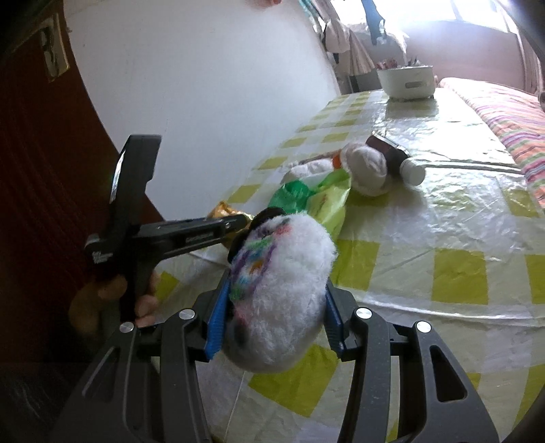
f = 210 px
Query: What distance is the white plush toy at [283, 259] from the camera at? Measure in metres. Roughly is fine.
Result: I'd estimate 0.09 m.
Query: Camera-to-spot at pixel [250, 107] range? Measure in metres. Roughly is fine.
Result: About 0.71 m.
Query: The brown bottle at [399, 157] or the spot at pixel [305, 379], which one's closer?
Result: The nearer one is the spot at pixel [305, 379].
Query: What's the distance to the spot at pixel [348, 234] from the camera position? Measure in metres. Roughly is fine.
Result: The depth is 0.21 m.
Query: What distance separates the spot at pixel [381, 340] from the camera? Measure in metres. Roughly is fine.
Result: About 0.06 m from the camera.
